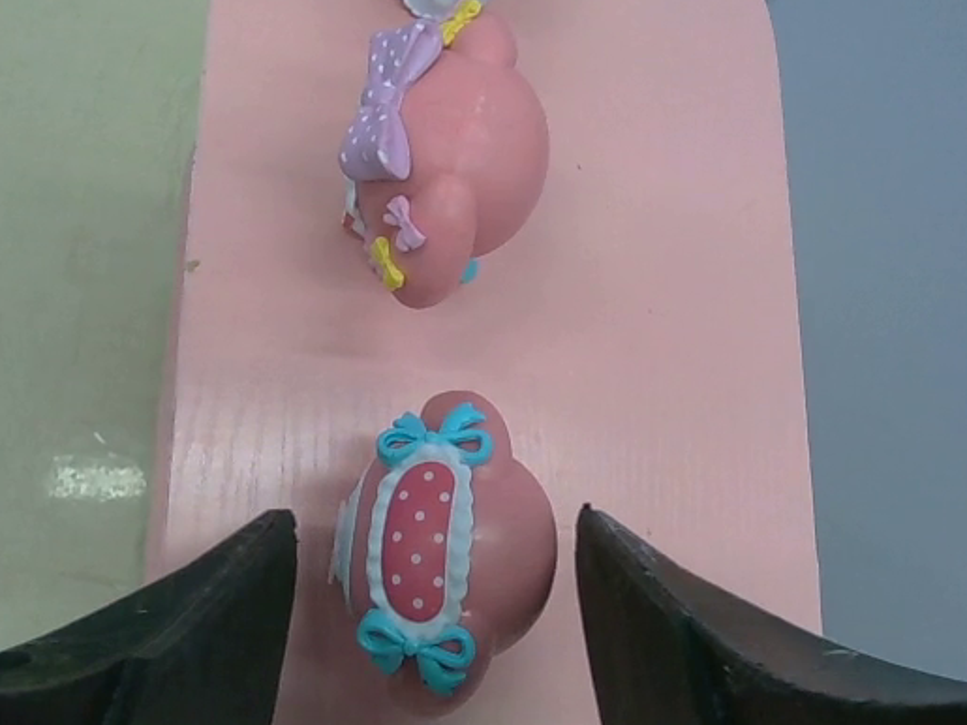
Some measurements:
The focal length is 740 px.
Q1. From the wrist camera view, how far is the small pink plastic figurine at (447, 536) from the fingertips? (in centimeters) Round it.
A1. Roughly 3 cm.

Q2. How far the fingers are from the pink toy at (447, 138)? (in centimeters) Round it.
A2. Roughly 7 cm.

